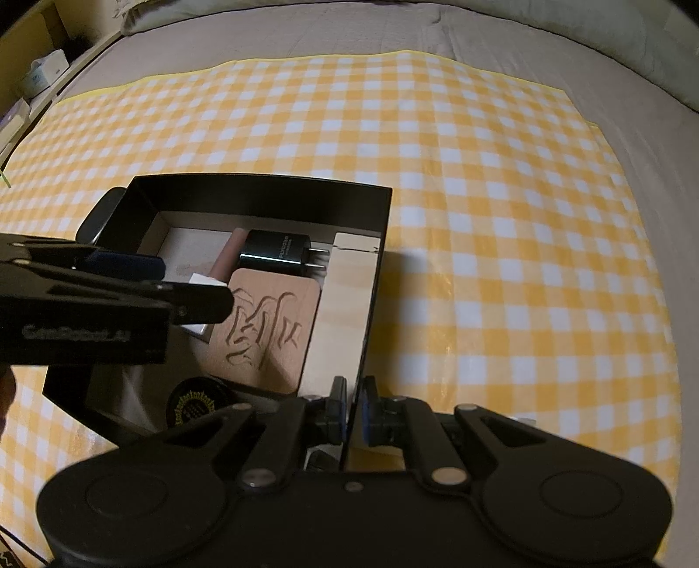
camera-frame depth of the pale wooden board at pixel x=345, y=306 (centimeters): 20.6
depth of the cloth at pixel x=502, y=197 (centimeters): 26.2
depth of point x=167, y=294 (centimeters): 11.0
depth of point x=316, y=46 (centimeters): 38.9
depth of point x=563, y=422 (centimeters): 18.8
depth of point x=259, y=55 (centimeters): 38.7
